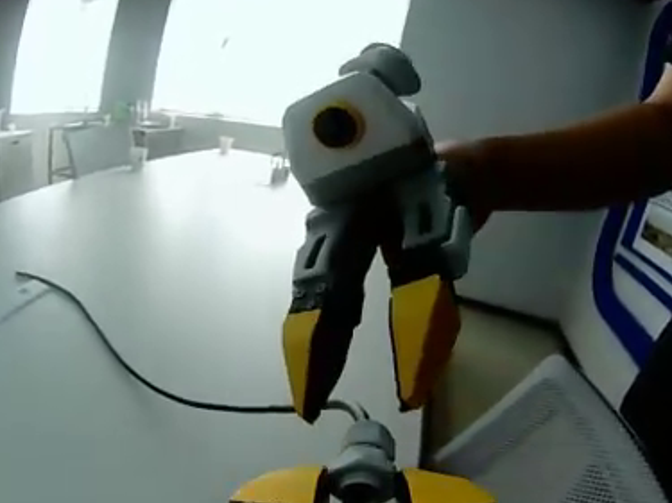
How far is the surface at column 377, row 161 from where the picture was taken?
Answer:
about 20.1cm
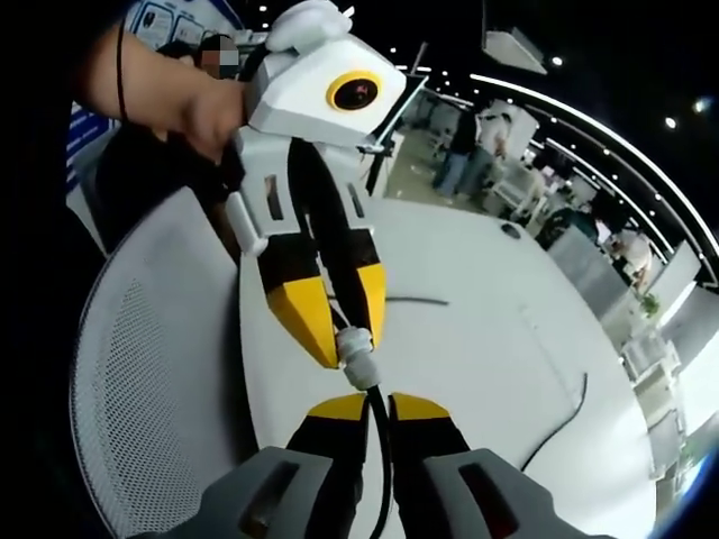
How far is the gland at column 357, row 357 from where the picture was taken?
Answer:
about 11.1cm
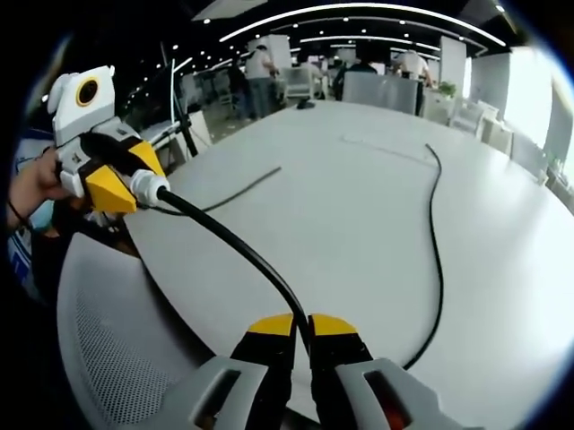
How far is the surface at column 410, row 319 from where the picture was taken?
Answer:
about 17.9cm
